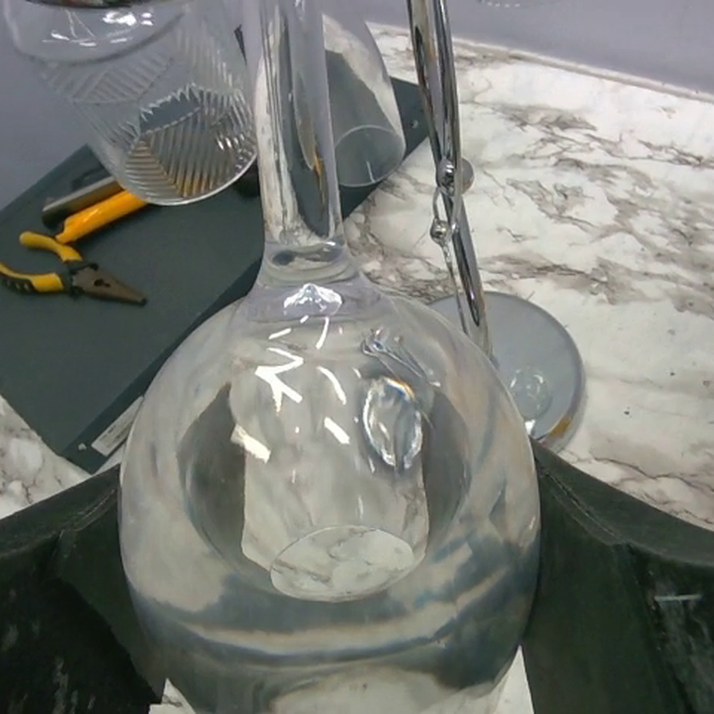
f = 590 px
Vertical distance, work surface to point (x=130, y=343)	0.045 m
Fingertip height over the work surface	0.239 m
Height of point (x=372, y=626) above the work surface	0.294 m
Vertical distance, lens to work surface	0.372 m
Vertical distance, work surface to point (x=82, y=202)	0.064 m
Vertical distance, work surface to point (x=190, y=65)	0.277 m
